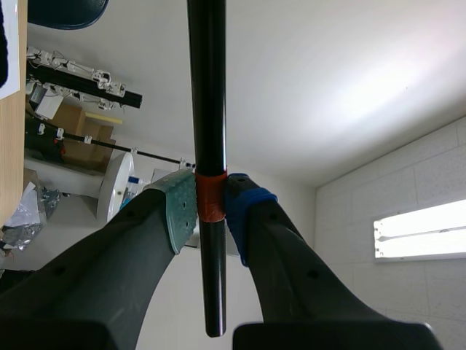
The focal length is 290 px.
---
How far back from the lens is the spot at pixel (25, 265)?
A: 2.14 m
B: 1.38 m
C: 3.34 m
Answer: A: 2.14 m
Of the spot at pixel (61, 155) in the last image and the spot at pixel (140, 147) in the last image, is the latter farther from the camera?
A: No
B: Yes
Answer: B: Yes
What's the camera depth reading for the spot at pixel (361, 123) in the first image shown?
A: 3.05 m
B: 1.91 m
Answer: B: 1.91 m
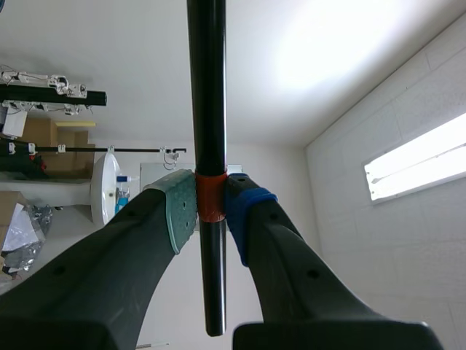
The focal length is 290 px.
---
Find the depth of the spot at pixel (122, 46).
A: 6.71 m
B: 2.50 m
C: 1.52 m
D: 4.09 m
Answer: C: 1.52 m
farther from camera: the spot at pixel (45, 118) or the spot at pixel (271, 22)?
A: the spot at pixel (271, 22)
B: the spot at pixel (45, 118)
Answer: B: the spot at pixel (45, 118)
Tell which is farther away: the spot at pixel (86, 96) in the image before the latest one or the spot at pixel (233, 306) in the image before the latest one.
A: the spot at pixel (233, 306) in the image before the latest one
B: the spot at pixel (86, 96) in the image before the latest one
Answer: A: the spot at pixel (233, 306) in the image before the latest one
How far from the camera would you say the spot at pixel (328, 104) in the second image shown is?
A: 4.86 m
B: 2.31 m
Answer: B: 2.31 m
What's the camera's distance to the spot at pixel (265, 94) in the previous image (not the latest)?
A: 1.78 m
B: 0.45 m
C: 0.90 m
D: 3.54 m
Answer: A: 1.78 m
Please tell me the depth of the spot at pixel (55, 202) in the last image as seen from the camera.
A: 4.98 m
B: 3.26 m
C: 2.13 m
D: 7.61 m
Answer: C: 2.13 m
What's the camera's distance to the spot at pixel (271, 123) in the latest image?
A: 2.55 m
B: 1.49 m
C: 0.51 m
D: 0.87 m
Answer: A: 2.55 m
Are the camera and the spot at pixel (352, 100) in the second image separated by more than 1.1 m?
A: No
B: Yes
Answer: B: Yes
